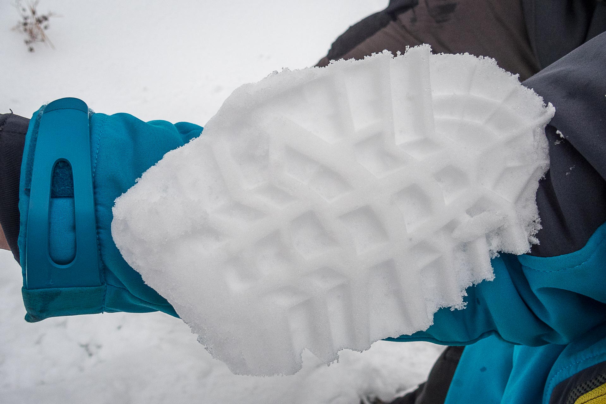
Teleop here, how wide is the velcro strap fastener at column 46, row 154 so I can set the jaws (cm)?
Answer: Around 3 cm across.
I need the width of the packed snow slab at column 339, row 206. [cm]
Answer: About 14 cm.
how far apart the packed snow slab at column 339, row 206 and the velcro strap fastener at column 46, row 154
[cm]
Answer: Approximately 15 cm.
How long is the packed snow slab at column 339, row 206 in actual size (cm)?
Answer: Best guess, 21 cm.
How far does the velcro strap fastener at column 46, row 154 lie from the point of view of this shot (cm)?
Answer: About 22 cm from the camera.
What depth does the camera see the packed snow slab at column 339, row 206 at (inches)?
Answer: About 8 in.
